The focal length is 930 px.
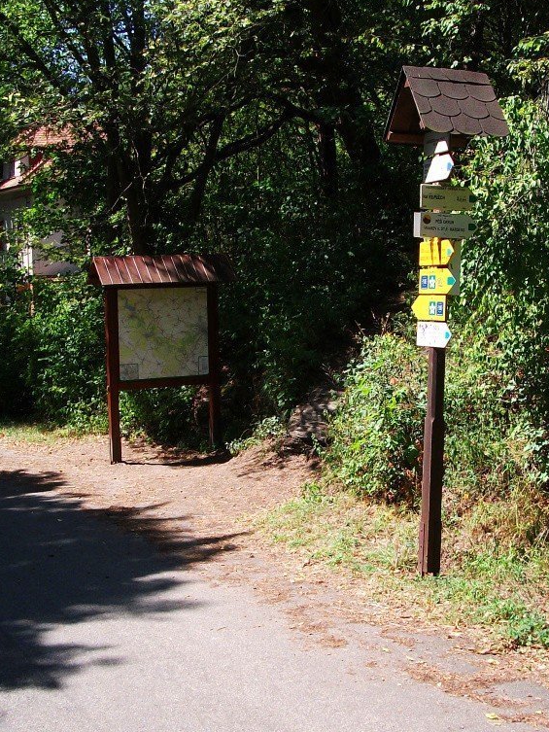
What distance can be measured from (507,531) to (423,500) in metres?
0.85

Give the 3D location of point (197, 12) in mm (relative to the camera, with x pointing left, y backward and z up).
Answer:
(1013, -12510, 4704)

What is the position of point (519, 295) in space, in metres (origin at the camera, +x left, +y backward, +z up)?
(-1.93, -7.21, 0.56)

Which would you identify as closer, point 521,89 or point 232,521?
point 232,521

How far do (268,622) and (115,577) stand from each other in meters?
1.76

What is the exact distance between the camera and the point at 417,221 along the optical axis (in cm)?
665

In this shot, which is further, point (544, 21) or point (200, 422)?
point (200, 422)

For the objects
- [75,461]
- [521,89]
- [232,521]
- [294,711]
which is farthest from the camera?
[75,461]

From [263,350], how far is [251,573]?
601cm

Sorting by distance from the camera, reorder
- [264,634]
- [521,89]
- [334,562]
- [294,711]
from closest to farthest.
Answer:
[294,711]
[264,634]
[334,562]
[521,89]

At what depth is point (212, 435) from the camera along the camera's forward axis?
13038 mm

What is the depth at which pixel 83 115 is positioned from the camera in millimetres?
13374

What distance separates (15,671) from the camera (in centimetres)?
548

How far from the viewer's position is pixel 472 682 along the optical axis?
5.06m

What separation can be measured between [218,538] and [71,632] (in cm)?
270

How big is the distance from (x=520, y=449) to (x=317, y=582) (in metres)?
2.02

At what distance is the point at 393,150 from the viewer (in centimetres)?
1539

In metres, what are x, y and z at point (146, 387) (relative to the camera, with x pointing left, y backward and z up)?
(1.75, -12.80, -0.30)

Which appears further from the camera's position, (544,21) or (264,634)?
(544,21)

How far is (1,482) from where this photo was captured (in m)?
12.1

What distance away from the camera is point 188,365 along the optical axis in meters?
13.0

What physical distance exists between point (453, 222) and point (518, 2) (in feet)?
21.6

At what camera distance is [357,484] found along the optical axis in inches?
354
